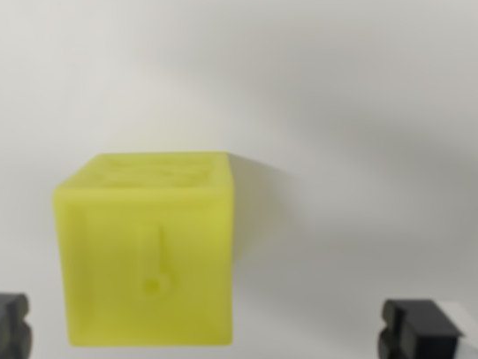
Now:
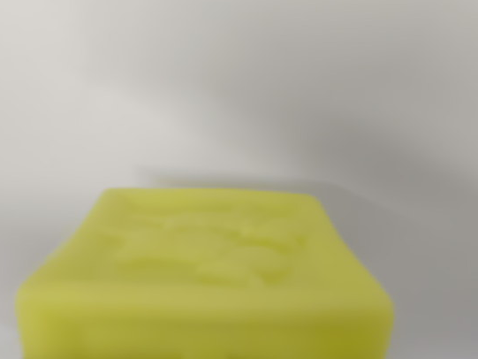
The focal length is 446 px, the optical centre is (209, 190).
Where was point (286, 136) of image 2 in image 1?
[214, 125]
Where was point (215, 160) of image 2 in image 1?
[162, 145]
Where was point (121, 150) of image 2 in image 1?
[92, 141]
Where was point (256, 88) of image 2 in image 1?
[188, 90]
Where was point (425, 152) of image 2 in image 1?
[318, 132]
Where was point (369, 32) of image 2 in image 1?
[267, 46]
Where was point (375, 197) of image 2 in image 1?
[285, 168]
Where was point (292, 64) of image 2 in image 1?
[213, 71]
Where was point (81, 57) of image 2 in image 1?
[58, 74]
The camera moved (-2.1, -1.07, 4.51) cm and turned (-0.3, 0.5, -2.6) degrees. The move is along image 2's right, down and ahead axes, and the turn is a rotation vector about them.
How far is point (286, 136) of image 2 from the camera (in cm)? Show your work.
Same point in image 1: (214, 125)
Lens distortion: small
With the camera's turn undone = (214, 125) rotated by (0.3, -0.5, 2.6) degrees = (213, 123)
Shift in x = 213 - 286 = -73 px
Pixels from centre = 213 - 209 = 4 px
Depth = (focal length * move right - pixels from centre * move ahead) / shift = (446 * (-2.1) - 4 * 4.51) / (-73) = (-936.6 - 18.04) / (-73) = -954.64 / (-73) = 13.1 cm
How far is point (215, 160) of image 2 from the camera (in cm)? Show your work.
Same point in image 1: (162, 145)
Lens distortion: small
With the camera's turn undone = (162, 145) rotated by (0.3, -0.5, 2.6) degrees = (160, 140)
Shift in x = 160 - 215 = -55 px
Pixels from centre = 160 - 209 = -49 px
Depth = (focal length * move right - pixels from centre * move ahead) / shift = (446 * (-2.1) - (-49) * 4.51) / (-55) = (-936.6 - (-220.99)) / (-55) = -715.61 / (-55) = 13.0 cm
